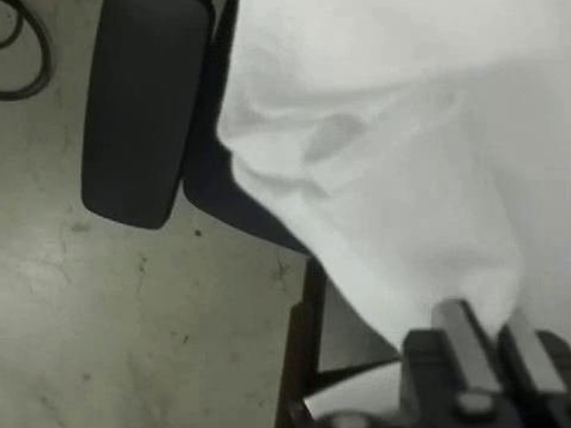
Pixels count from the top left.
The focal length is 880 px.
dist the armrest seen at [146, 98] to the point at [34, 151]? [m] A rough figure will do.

0.96 m

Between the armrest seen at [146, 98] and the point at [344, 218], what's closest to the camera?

The point at [344, 218]

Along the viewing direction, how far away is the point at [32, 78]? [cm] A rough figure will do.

163 cm

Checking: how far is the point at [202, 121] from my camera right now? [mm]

1035 mm

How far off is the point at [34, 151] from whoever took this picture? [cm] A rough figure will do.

171 cm

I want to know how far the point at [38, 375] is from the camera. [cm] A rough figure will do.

200 cm

